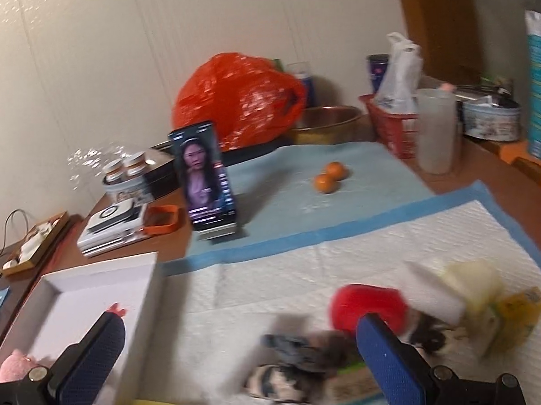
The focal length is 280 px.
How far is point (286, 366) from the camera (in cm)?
18.5
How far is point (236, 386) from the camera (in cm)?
20.1
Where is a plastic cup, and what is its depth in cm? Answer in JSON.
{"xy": [437, 132], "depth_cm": 34.7}
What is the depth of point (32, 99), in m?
0.658
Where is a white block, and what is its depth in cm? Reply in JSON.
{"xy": [435, 291], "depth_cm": 16.3}
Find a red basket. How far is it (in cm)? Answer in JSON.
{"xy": [394, 127], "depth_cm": 43.8}
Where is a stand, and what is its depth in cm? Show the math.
Position in the image: (218, 231)
Edges: (197, 237), (238, 227)
Apparent span = √((238 - 197)² + (237 - 227)²) = 42 px
Physical span ≈ 6.4 cm
Depth = focal length · physical span / apparent span = 280 · 6.4 / 42 = 42.7 cm
